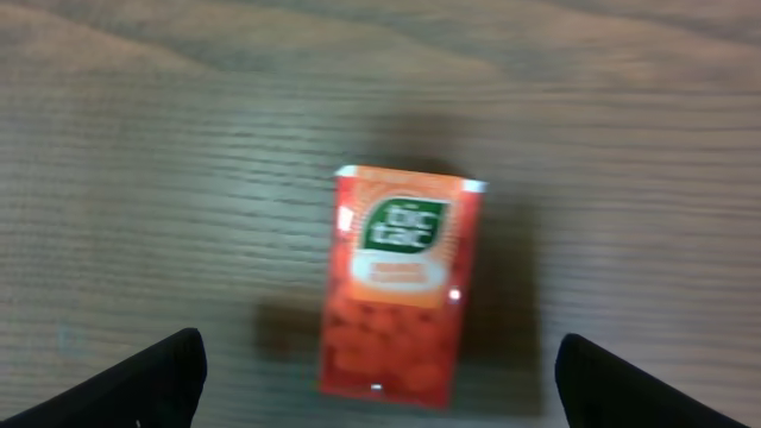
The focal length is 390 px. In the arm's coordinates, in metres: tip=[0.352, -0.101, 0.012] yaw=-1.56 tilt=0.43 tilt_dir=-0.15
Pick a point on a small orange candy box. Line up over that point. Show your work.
Small orange candy box: at (406, 209)
Spot straight below the gripper: (373, 351)
Gap right in the picture ~ 0.008 m
Gap up in the picture ~ 0.037 m
Picture right, in the arm's axes = (cos(yaw), sin(yaw)) = (cos(-1.56), sin(-1.56)) = (0.011, -1.000)
Picture up, in the arm's axes = (-sin(yaw), cos(yaw)) = (1.000, 0.011)
Move = gap right * picture right + gap up * picture up = 0.008 * (0.011, -1.000) + 0.037 * (1.000, 0.011) = (0.037, -0.008) m
Goal = tip + move = (0.352, -0.101) + (0.037, -0.008) = (0.389, -0.109) m
Length of the move = sqrt(0.037**2 + (-0.008)**2) = 0.038 m
Already lined up (within 0.02 m)? 0.038 >= 0.02, so no
